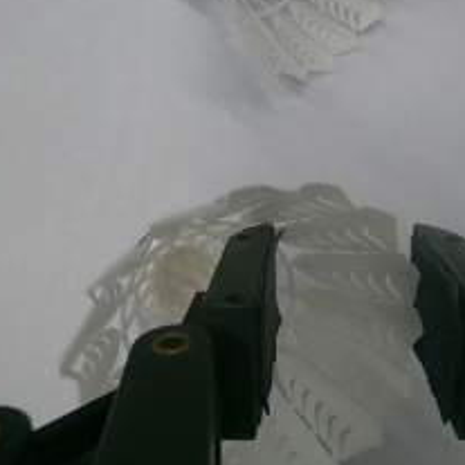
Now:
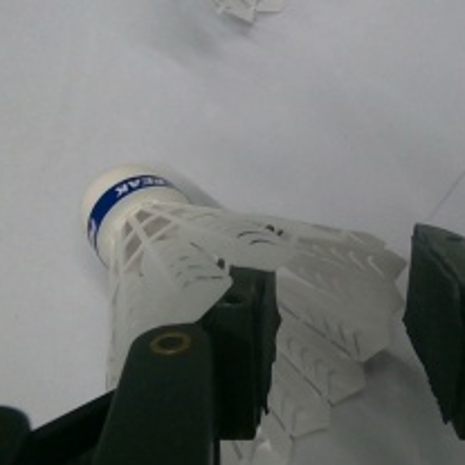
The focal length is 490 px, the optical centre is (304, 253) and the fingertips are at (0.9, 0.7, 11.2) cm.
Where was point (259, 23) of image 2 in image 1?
[312, 82]
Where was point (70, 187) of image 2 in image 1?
[125, 233]
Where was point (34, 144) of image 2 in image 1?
[89, 188]
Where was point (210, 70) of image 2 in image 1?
[263, 126]
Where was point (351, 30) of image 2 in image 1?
[401, 94]
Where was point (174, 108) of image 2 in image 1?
[227, 162]
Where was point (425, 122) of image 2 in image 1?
out of view
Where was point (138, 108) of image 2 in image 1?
[191, 159]
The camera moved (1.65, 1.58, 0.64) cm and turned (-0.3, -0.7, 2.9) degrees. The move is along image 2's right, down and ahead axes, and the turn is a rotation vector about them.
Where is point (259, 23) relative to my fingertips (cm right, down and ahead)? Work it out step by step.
Same point in image 1: (312, 82)
Lens distortion: small
Without the rotation = (312, 82) rotated by (0.3, 0.7, -2.9) degrees = (309, 79)
Disparity in y = 79 - 23 = 56 px
Pixels from centre = 79 - 253 = -174 px
Depth = (focal length × move down - pixels from centre × move ahead) / disparity = (490 × 1.58 - (-174) × 0.64) / 56 = (774.2 - (-111.36)) / 56 = 885.56 / 56 = 15.8 cm
Right of the camera = (x - centre x) × depth / focal length = (259 - 304) × 15.8 / 490 = -1.5 cm
Down from the camera = (y - centre y) × depth / focal length = (23 - 253) × 15.8 / 490 = -7.4 cm
Offset = (right, down, depth) - fingertips = (-1.5, -7.4, 15.8) - (0.9, 0.7, 11.2) = (-2.4, -8.1, 4.6) cm
Between the fingers? no
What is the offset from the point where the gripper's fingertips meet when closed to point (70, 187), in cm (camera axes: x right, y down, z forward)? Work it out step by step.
Same point in image 1: (125, 233)
Lens distortion: small
Without the rotation = (125, 233) rotated by (0.3, 0.7, -2.9) degrees = (131, 239)
Disparity in x = 131 - 70 = 61 px
Pixels from centre = 131 - 304 = -173 px
Depth = (focal length × move right - pixels from centre × move ahead) / disparity = (490 × 1.65 - (-173) × 0.64) / 61 = (808.5 - (-110.72)) / 61 = 919.22 / 61 = 15.1 cm
Right of the camera = (x - centre x) × depth / focal length = (70 - 304) × 15.1 / 490 = -7.2 cm
Down from the camera = (y - centre y) × depth / focal length = (187 - 253) × 15.1 / 490 = -2.0 cm
Offset = (right, down, depth) - fingertips = (-7.2, -2.0, 15.1) - (0.9, 0.7, 11.2) = (-8.1, -2.7, 3.9) cm
Between the fingers? no
